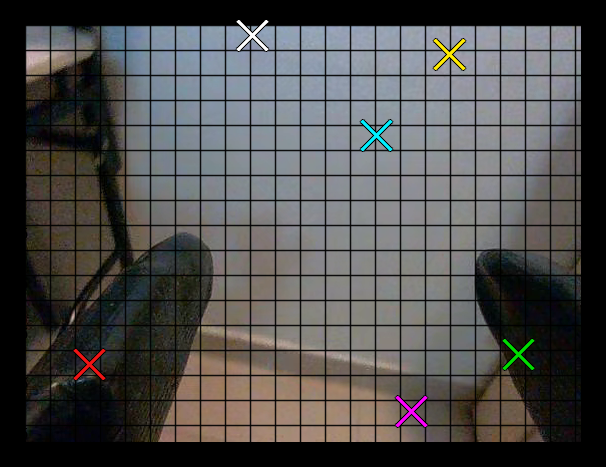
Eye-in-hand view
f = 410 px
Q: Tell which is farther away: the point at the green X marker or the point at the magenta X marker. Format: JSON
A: {"answer": "point at the magenta X marker"}
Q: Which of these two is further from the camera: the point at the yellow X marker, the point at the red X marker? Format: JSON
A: {"answer": "point at the yellow X marker"}
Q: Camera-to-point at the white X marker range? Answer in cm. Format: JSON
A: {"answer_cm": 49.2}
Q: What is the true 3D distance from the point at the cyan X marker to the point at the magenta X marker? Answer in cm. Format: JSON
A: {"answer_cm": 60.8}
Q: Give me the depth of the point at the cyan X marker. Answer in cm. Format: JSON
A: {"answer_cm": 55.1}
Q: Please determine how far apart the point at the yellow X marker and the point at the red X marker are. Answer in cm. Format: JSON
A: {"answer_cm": 51.7}
